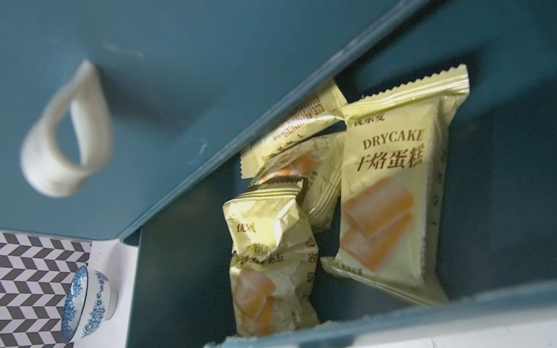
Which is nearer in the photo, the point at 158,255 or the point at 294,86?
the point at 294,86

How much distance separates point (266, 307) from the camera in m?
0.127

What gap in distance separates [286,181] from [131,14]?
9.1cm

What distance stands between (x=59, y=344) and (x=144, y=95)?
82.1cm

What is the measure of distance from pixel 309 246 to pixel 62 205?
9.7cm

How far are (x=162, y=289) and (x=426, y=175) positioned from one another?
0.429 ft

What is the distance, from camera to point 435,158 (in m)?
0.119

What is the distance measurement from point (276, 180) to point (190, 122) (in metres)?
0.063

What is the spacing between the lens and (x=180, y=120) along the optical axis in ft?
0.269

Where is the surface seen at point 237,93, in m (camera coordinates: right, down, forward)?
(-0.010, -0.019, 0.077)

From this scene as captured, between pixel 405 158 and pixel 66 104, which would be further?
pixel 405 158

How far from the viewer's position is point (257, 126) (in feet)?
0.291

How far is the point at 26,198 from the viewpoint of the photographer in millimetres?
105

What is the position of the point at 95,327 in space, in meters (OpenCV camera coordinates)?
(-0.299, 0.239, 0.493)

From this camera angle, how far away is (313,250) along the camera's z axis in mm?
134

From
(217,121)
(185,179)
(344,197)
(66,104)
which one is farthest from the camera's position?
(344,197)

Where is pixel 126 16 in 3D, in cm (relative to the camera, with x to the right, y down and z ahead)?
(-2.7, -2.6, 5.8)

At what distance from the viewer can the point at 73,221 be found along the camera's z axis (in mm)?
123

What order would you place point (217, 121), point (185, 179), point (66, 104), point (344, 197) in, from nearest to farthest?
point (66, 104)
point (217, 121)
point (185, 179)
point (344, 197)

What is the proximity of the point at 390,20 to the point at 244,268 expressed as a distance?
0.349 feet

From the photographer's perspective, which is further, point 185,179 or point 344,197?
point 344,197

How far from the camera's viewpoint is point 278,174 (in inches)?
5.47

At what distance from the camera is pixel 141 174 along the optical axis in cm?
10.3
